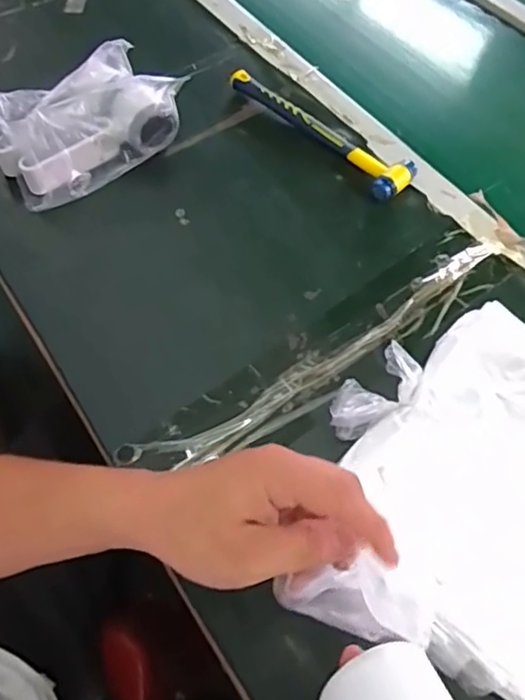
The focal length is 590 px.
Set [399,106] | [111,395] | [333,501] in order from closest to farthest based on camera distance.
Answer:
[333,501] → [111,395] → [399,106]

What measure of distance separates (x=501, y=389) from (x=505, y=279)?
148mm

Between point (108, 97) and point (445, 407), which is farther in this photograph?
point (108, 97)

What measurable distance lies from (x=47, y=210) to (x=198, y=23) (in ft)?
1.211

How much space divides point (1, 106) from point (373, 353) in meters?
0.445

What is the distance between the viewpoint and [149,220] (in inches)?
23.43

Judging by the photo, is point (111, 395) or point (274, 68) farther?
point (274, 68)

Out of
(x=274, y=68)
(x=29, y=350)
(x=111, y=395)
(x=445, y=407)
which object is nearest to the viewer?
(x=445, y=407)

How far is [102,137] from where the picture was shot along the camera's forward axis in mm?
585

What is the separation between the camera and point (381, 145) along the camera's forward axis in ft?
2.175

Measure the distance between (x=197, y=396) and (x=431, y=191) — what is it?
33.2 cm

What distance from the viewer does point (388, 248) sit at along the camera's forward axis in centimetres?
58.8

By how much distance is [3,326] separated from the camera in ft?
4.563

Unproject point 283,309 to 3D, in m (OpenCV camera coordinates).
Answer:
(0.020, -0.041, 0.558)

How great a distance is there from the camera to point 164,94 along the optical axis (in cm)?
58.7

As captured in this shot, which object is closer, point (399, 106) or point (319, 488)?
point (319, 488)

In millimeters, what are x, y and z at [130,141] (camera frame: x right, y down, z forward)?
(-139, -222, 601)

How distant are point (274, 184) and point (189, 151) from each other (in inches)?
4.17

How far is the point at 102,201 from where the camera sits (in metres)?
0.603

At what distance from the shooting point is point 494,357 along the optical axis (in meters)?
0.466

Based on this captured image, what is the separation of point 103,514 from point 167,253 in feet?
1.006

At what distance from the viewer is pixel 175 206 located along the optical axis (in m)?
0.600

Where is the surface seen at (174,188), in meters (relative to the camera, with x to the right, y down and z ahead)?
(-0.094, -0.173, 0.611)
